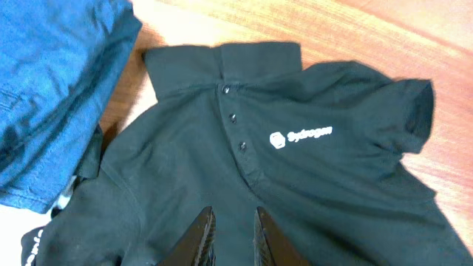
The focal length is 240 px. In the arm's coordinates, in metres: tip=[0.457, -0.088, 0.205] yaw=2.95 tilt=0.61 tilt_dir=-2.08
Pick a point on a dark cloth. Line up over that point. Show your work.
Dark cloth: pixel (196, 157)
Spot straight below the gripper: (200, 180)
Gap right in the image ≈ -0.005 m
Gap up in the image ≈ 0.027 m
Image right, in the arm's axes = (cos(yaw), sin(yaw)) = (cos(2.95), sin(2.95)) = (-0.982, 0.190)
Image up, in the arm's axes = (-sin(yaw), cos(yaw)) = (-0.190, -0.982)
Move = gap right × image right + gap up × image up = -0.005 × (-0.982, 0.190) + 0.027 × (-0.190, -0.982) = (0.000, -0.027) m
Target = tip + move = (0.457, -0.088) + (0.000, -0.027) = (0.457, -0.115) m
Length of the move = √(0.000² + (-0.027)²) = 0.027 m
Lined up to begin with (within 0.02 m)? 0.027 ≥ 0.02, so no
